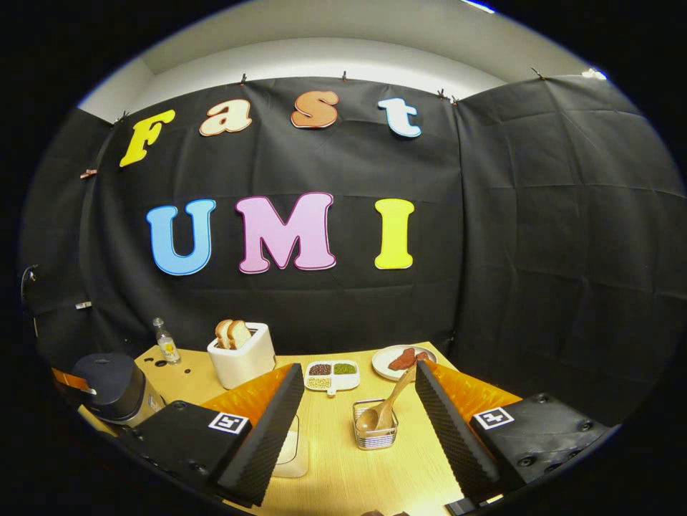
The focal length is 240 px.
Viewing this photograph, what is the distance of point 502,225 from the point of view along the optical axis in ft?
2.700

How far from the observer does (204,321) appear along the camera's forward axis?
743mm

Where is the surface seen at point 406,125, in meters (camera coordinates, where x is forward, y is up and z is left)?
(0.935, 0.755, -0.300)

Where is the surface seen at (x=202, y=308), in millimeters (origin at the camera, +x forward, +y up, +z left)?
(739, -213, 545)

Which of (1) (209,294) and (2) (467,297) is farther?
(2) (467,297)

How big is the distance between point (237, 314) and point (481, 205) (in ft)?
3.918

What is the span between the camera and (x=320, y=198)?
83.8 centimetres

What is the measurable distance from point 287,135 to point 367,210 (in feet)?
1.587

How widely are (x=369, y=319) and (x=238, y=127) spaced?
41.78 inches

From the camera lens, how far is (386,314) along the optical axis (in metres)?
0.947

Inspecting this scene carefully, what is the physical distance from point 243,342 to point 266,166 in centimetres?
68.0

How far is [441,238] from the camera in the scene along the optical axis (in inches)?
39.27

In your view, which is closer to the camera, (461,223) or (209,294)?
(209,294)

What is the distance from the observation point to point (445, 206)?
3.303 feet

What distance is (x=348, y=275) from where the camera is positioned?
89.5 cm

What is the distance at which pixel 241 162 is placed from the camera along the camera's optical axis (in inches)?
28.99

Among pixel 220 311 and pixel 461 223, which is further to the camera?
pixel 461 223
